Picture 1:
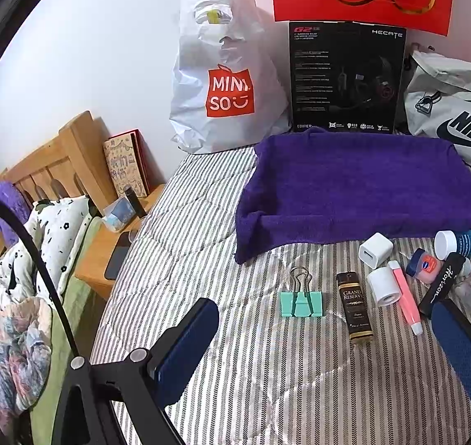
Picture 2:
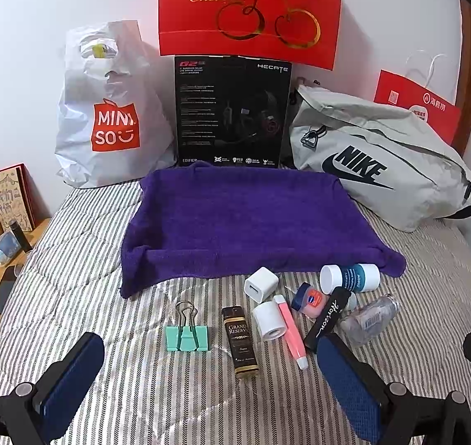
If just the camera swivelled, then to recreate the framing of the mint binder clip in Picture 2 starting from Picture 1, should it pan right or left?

Right

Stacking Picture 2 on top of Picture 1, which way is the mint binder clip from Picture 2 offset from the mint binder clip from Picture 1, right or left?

Left

